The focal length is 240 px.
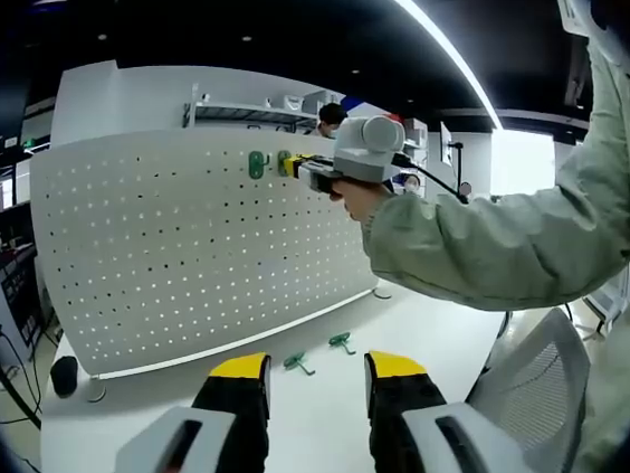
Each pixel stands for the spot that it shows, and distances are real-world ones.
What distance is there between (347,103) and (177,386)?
4411mm

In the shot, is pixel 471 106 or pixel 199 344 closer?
pixel 199 344

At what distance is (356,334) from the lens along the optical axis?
0.432 metres

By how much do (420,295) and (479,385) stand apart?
1.093 ft

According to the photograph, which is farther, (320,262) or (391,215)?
(320,262)

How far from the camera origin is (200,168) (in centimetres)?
29.4

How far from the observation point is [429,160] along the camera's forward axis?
4984 millimetres

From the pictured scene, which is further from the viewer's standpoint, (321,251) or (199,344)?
(321,251)

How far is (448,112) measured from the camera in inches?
162.86

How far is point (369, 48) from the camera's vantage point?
91.61 inches

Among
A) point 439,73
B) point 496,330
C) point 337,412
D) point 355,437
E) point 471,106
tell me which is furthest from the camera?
point 471,106

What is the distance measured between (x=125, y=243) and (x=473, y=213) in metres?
0.427

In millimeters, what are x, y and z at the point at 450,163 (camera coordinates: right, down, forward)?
(1373, -746, 2038)

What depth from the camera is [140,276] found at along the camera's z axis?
264 millimetres

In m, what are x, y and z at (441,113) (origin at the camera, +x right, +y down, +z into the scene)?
(2.841, -2.788, 4.249)

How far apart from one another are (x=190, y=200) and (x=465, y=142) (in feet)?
20.815

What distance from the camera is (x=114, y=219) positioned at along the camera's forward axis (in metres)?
0.229

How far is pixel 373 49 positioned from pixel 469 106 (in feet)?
9.516

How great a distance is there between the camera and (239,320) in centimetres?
38.1

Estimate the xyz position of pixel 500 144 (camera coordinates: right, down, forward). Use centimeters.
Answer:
(437.0, -220.4, 397.6)

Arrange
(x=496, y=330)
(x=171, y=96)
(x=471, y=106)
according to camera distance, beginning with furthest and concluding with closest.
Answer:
(x=471, y=106) → (x=171, y=96) → (x=496, y=330)

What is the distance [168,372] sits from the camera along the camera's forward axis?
287 mm
